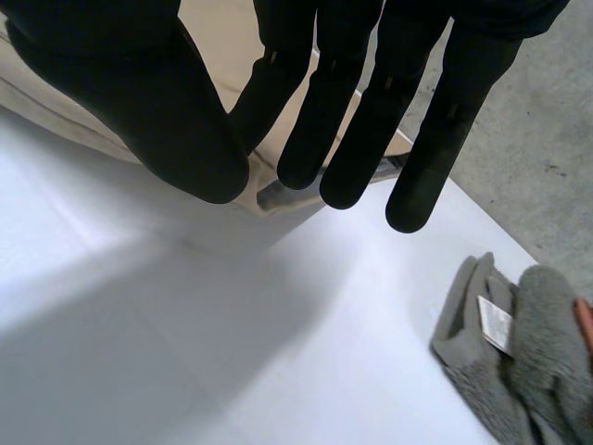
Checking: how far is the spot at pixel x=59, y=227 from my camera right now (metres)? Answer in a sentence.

The spot at pixel x=59, y=227 has a depth from the camera of 0.150 metres.

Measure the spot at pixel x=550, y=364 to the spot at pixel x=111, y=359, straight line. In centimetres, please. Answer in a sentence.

Between the spot at pixel x=550, y=364 and the spot at pixel x=111, y=359, the distance is 23.3 centimetres.

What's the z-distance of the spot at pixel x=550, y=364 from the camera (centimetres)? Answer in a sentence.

In this image, the depth of the spot at pixel x=550, y=364 is roughly 21.1 centimetres.

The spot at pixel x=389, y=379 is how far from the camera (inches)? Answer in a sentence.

From the viewpoint of this photo, the spot at pixel x=389, y=379 is 7.9 inches away.

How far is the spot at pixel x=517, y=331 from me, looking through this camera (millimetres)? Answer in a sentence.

The spot at pixel x=517, y=331 sits 258 millimetres from the camera.

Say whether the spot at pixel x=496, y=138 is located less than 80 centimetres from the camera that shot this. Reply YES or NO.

YES

